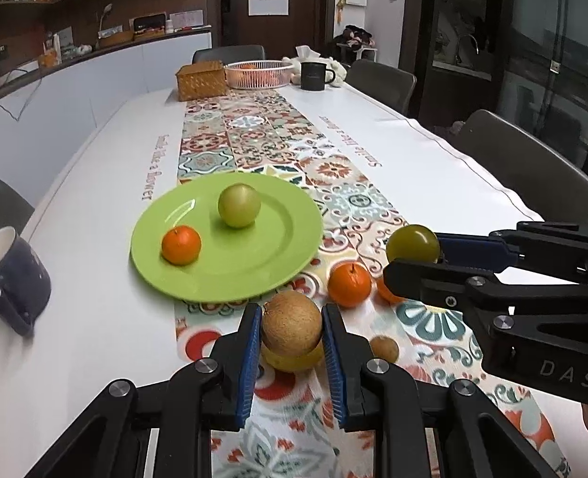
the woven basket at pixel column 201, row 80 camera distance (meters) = 0.79
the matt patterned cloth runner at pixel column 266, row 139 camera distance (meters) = 0.55
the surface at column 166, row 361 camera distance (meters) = 0.21
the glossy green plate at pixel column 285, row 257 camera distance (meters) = 0.29
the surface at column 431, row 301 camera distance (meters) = 0.11
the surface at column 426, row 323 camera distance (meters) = 0.25
